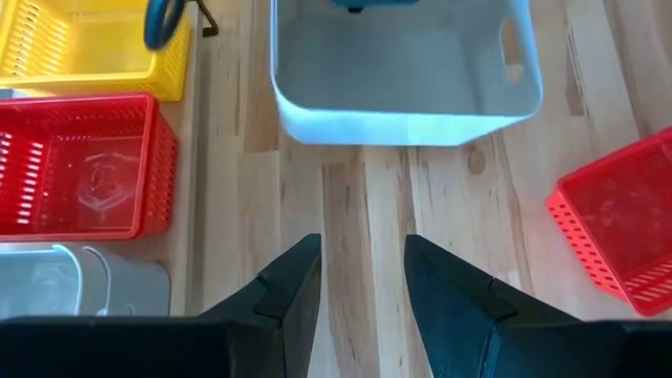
Q: Cutting the print down the middle and keeping only the left piece, would you still have most of the yellow basket at [74, 51]?
A: Yes.
Q: Would the red basket at [89, 146] be cut away before the middle if you cropped the photo bit by bit from its right side?
A: No.
Q: Moving the yellow basket at [74, 51] the least distance sideways to touch a side border, which border, left or right, would it touch?
A: Left.
